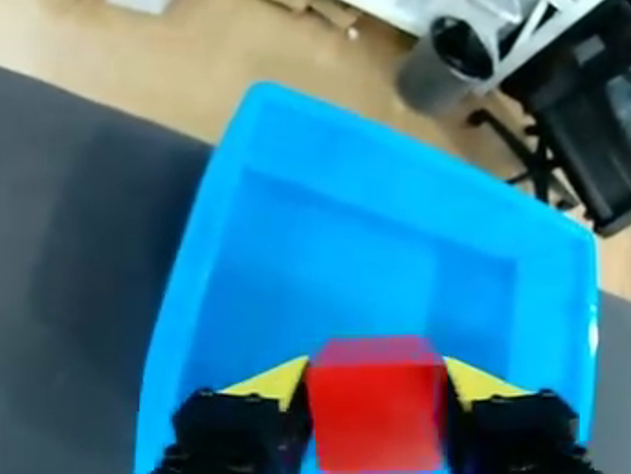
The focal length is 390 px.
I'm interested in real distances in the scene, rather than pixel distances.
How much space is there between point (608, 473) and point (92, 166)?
1.639ft

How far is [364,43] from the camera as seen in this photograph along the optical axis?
126.2 cm

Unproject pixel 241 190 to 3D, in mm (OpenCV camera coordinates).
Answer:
(-41, -25, 210)

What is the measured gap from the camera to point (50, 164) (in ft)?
0.59

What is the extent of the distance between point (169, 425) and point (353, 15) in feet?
4.40

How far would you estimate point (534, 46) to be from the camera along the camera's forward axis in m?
1.03

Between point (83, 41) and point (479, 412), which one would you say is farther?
point (83, 41)

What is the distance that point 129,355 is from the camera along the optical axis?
6.90 inches

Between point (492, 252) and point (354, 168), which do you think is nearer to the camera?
point (354, 168)

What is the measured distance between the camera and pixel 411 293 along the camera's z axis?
23.1 cm

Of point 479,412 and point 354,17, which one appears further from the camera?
point 354,17

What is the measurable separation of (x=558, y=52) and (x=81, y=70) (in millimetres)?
1467

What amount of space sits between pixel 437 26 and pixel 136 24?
3.131 feet

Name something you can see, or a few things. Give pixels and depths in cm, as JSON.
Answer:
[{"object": "red cube", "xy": [376, 401], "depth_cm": 10.1}]

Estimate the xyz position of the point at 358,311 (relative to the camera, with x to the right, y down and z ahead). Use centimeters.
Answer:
(2.4, 4.3, 21.9)

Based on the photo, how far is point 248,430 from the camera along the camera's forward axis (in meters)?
0.08

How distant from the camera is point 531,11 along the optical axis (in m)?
1.05

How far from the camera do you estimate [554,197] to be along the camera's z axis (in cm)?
132.9
